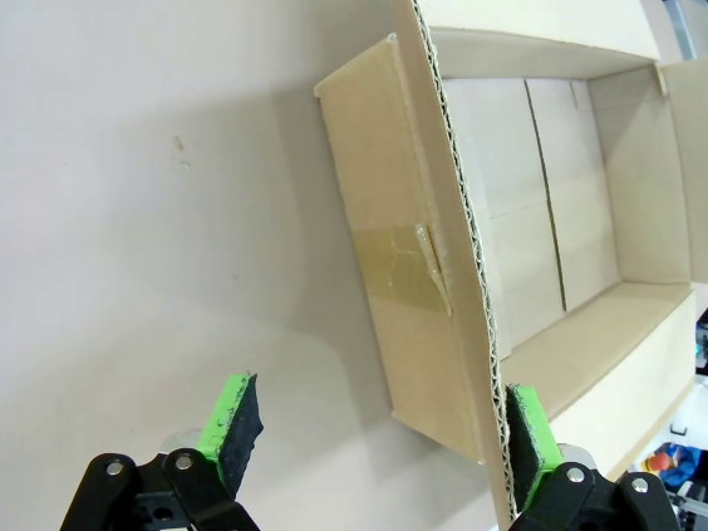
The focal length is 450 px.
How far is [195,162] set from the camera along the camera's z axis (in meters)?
0.273

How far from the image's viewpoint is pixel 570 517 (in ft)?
0.247

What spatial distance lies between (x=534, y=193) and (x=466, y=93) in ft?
0.371

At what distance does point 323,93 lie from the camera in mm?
300

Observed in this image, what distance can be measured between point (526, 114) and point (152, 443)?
410mm

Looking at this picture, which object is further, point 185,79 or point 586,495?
point 185,79

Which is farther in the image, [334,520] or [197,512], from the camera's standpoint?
[334,520]

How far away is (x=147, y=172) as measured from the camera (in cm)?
25.8

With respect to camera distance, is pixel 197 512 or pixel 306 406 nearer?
pixel 197 512

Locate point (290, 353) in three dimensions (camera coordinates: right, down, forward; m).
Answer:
(-0.043, 0.058, 0.296)

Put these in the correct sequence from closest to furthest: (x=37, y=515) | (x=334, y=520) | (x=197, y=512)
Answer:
1. (x=197, y=512)
2. (x=37, y=515)
3. (x=334, y=520)

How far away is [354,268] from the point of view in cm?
32.3

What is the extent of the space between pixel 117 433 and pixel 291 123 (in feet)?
0.768

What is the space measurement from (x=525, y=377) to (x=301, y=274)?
0.602ft

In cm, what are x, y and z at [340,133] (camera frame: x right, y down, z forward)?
(-0.9, -8.8, 29.2)

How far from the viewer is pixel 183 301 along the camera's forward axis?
26.5 centimetres

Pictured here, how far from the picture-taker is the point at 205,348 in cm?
26.9

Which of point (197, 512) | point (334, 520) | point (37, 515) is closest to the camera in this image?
point (197, 512)

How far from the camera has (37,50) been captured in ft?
0.727

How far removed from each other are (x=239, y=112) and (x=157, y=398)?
7.56 inches

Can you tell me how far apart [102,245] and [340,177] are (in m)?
0.164

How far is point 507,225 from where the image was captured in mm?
370

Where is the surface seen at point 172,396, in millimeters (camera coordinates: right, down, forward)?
(-113, 79, 257)
